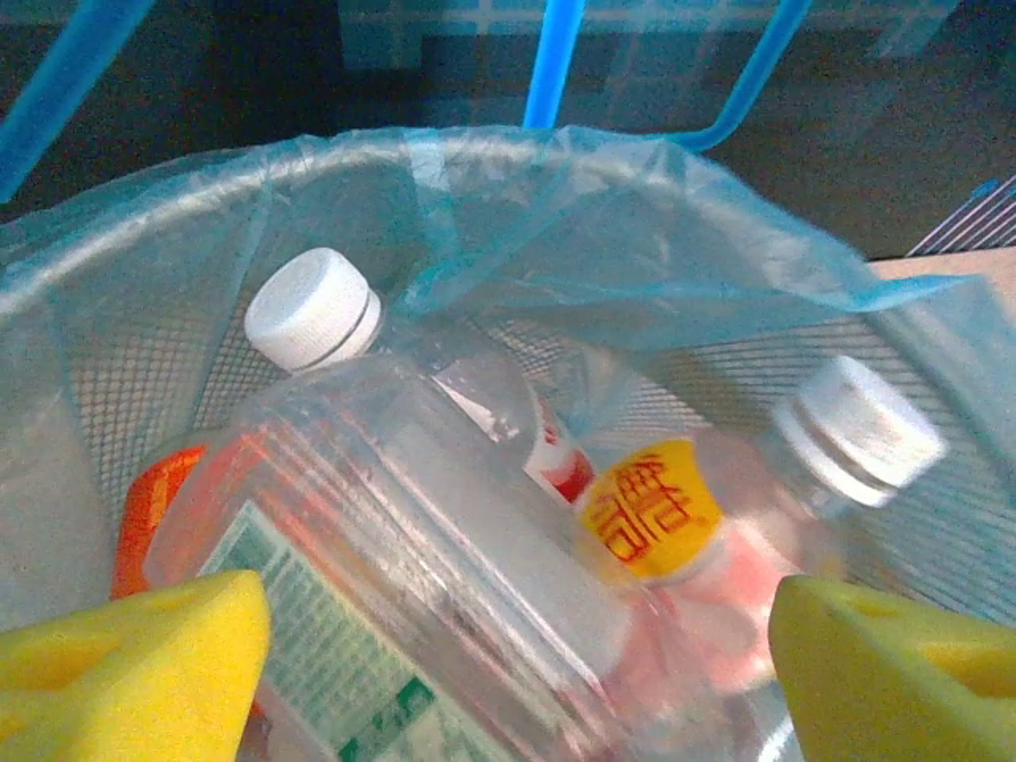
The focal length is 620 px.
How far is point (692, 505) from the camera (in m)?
0.14
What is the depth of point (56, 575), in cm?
14.1
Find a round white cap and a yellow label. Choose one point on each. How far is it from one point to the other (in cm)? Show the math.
Round white cap: pixel (315, 313), depth ≈ 15.4 cm
Yellow label: pixel (651, 508), depth ≈ 14.9 cm
Offset across the image ≈ 9.5 cm
Depth offset = 15.4 − 14.9 = 0.5 cm
Total distance = √(offset across the image² + depth offset²) = √(9.5² + 0.5²) = 9.5 cm
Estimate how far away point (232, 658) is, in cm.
8.4
